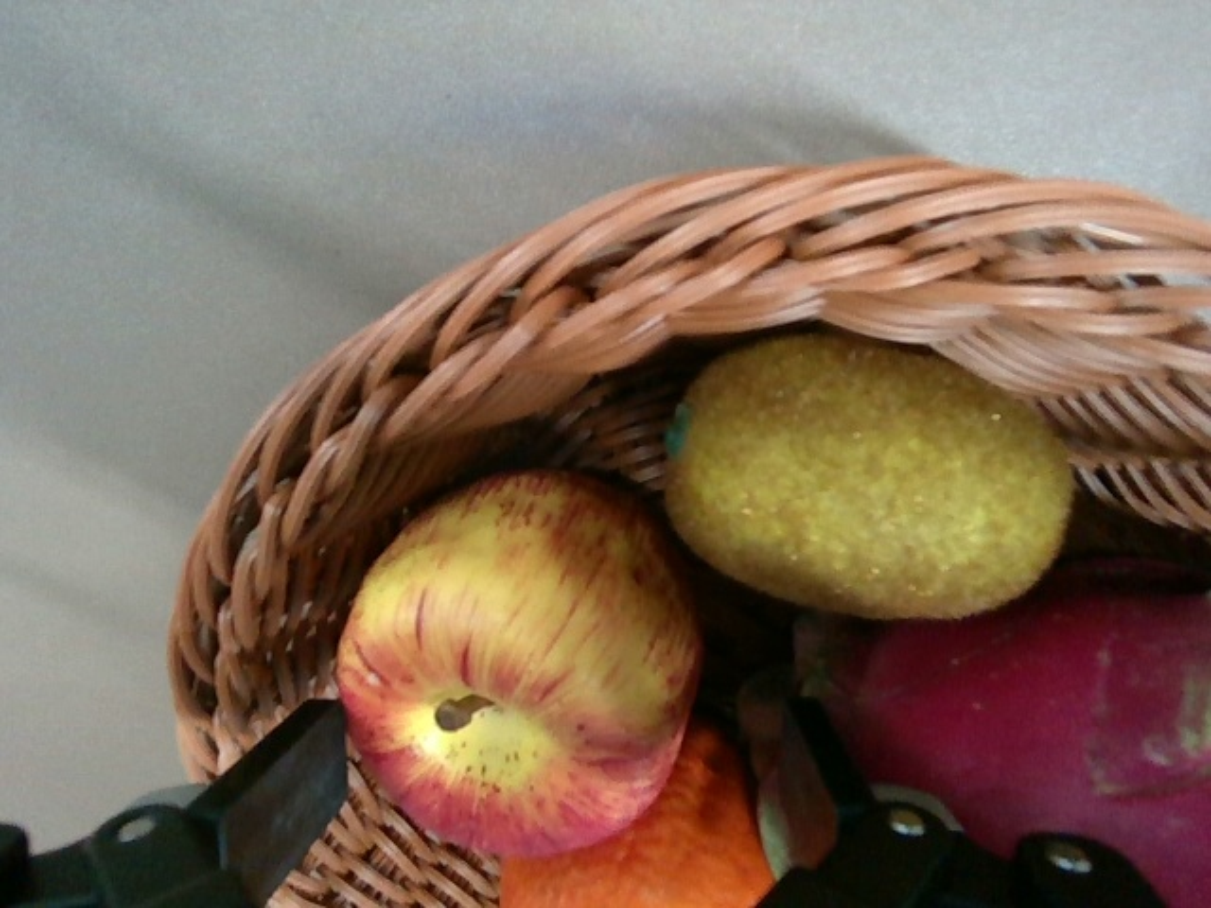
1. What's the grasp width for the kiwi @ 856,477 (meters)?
~0.04m.
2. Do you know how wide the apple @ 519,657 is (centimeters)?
~6cm.
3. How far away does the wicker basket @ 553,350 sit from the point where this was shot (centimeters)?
~10cm.
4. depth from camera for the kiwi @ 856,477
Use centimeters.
~10cm.
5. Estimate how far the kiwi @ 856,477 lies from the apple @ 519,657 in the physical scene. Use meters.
~0.06m.
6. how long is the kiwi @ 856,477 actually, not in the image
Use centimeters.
~6cm.
